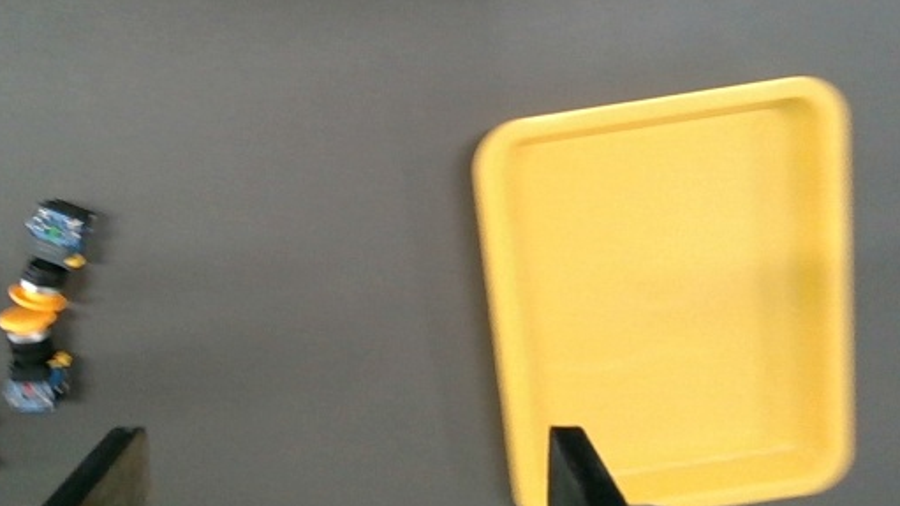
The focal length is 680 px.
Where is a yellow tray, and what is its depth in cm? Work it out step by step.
Location: (666, 238)
Opposite edges: (493, 324), (850, 281)
Apparent span = √((850 − 493)² + (324 − 281)²) = 360 px
Actual span ≈ 26.9 cm
Distance from the camera = focal length × actual span ÷ apparent span = 680 × 26.9 ÷ 360 = 50.8 cm
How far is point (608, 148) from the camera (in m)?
0.512
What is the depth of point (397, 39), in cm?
50.0
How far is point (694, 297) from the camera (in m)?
0.538
